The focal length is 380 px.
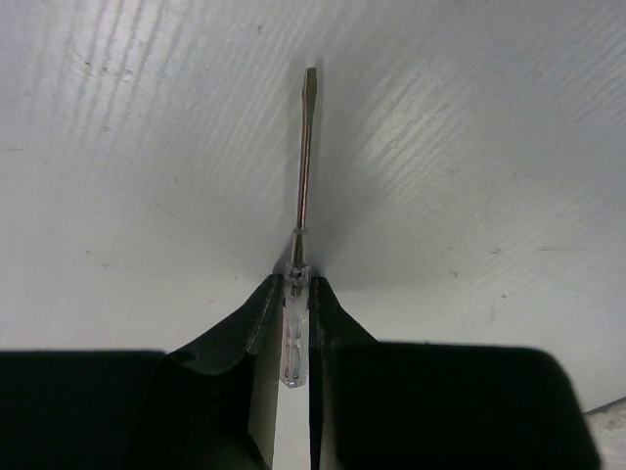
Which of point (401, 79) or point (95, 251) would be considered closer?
point (401, 79)

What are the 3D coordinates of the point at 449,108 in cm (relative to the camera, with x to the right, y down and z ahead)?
(3.8, -3.6, 10.2)

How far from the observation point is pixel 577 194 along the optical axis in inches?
4.70

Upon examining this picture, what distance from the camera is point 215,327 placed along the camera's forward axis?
9.4 centimetres

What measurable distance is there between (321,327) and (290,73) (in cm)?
6.4

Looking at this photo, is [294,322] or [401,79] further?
[294,322]

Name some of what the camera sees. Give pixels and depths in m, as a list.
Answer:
- screwdriver [304,157]: 0.112 m
- bench [509,137]: 0.107 m

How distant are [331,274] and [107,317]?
0.100m

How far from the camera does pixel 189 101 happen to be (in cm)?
10.2

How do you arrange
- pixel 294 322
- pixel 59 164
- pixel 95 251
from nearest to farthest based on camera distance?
pixel 59 164 < pixel 95 251 < pixel 294 322

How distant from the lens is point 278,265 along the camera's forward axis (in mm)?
142

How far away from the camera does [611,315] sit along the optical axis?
6.26 inches

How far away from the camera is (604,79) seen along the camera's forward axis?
96 millimetres

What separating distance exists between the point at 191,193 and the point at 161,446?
0.302ft

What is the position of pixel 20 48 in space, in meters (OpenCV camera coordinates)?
(-0.072, -0.048, 0.094)

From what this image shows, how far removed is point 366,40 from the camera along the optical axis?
0.300 feet

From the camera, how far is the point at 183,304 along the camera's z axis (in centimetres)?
15.8

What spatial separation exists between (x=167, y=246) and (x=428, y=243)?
3.64 inches
